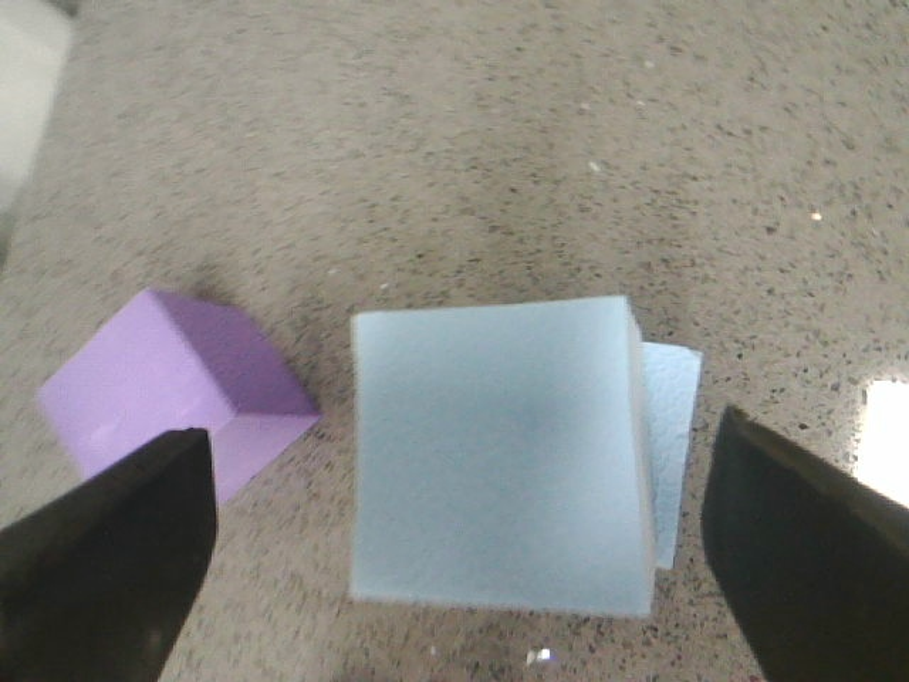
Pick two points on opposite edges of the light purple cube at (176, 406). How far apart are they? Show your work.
Physical span ≈ 8.3 cm
Edges: (104, 326), (245, 484)
Span in pixels = √((245 − 104)² + (484 − 326)²) = 212 px
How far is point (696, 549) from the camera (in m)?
0.235
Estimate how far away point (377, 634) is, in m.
0.262
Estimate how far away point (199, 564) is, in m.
0.093
